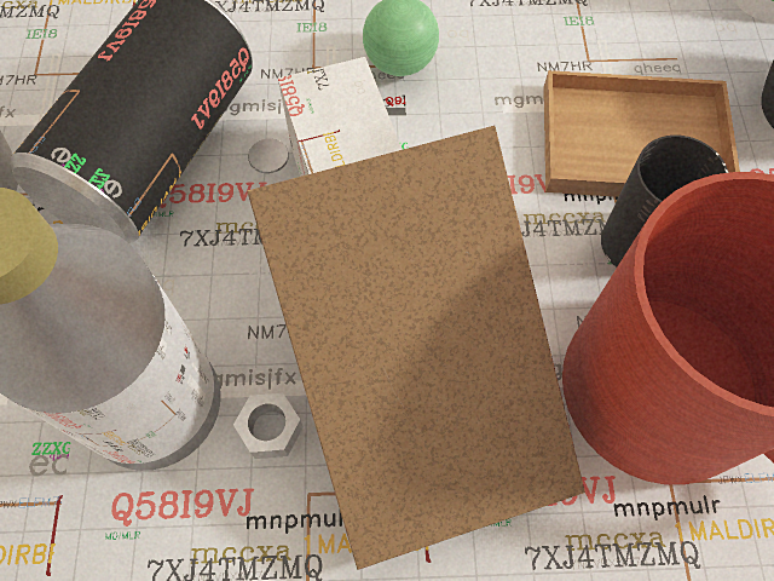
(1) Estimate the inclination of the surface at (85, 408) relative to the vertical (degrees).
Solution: ~0 deg
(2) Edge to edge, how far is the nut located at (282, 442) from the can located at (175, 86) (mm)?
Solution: ~97 mm
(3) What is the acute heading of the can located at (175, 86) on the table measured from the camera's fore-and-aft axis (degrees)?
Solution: ~24 deg
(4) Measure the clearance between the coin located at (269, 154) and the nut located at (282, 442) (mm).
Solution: ~128 mm
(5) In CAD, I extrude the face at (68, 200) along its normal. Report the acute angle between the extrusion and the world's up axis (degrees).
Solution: ~90 deg
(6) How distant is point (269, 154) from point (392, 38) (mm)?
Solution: ~90 mm
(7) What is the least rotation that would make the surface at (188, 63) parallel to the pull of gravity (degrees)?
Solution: ~48 deg
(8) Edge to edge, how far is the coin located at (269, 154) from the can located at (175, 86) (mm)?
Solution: ~22 mm
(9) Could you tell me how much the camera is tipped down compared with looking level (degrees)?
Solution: ~65 deg
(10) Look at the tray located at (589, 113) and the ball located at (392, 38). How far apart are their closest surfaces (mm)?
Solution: ~63 mm
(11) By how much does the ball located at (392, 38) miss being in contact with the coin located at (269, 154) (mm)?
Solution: ~68 mm
